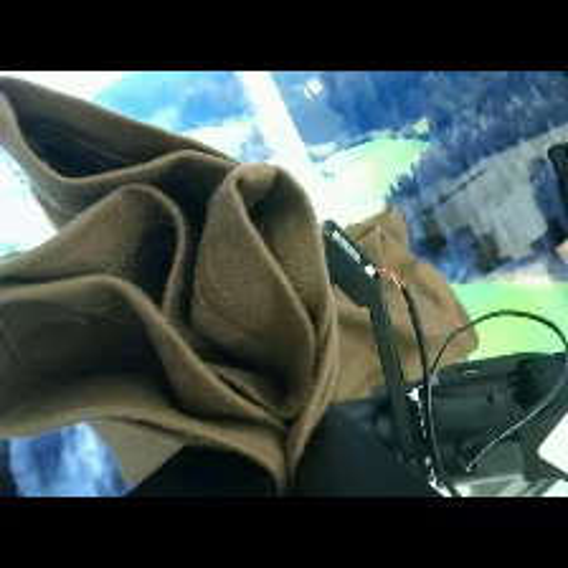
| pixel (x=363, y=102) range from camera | 67.2cm |
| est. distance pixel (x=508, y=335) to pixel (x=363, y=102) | 29.8cm |
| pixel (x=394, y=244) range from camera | 61.2cm |
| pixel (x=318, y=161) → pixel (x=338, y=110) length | 7.7cm |
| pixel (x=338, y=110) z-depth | 64.8cm |
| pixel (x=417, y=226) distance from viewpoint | 64.3cm |
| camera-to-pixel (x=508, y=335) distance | 64.9cm |
